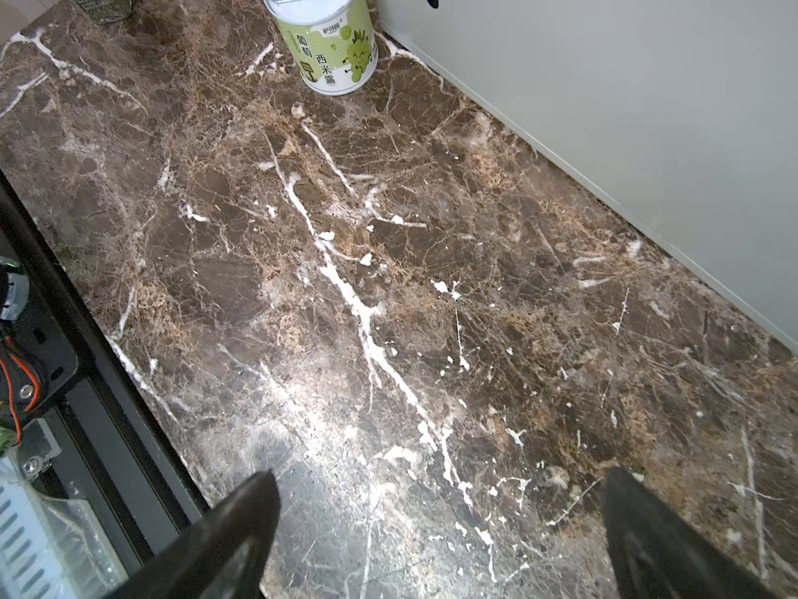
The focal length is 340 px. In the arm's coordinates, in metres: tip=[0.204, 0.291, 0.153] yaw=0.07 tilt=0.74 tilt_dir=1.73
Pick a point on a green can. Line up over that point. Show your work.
Green can: at (327, 32)
Where the gripper would land: (451, 431)
Error right in the picture ≈ -0.086 m
Error up in the picture ≈ 0.270 m
Picture right, in the arm's axes = (cos(yaw), sin(yaw)) = (cos(0.07), sin(0.07)) = (0.998, 0.070)
Picture up, in the arm's axes = (-sin(yaw), cos(yaw)) = (-0.070, 0.998)
Move = error right × picture right + error up × picture up = -0.086 × (0.998, 0.070) + 0.270 × (-0.070, 0.998) = (-0.105, 0.263) m
Goal = tip + move = (0.204, 0.291) + (-0.105, 0.263) = (0.099, 0.554) m
Length of the move = √((-0.105)² + 0.263²) = 0.283 m
Lined up before moving (within 0.02 m)? 0.283 ≥ 0.02, so no
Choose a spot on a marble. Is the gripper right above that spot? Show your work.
Marble: at (387, 317)
Where the gripper would land: (451, 431)
Error right in the picture ≈ -0.047 m
Error up in the picture ≈ 0.076 m
Picture right, in the arm's axes = (cos(yaw), sin(yaw)) = (cos(0.07), sin(0.07)) = (0.998, 0.070)
Picture up, in the arm's axes = (-sin(yaw), cos(yaw)) = (-0.070, 0.998)
Move = error right × picture right + error up × picture up = -0.047 × (0.998, 0.070) + 0.076 × (-0.070, 0.998) = (-0.052, 0.073) m
Goal = tip + move = (0.204, 0.291) + (-0.052, 0.073) = (0.152, 0.364) m
Length of the move = √((-0.052)² + 0.073²) = 0.090 m
Lined up (within 0.02 m)? 0.090 ≥ 0.02, so no
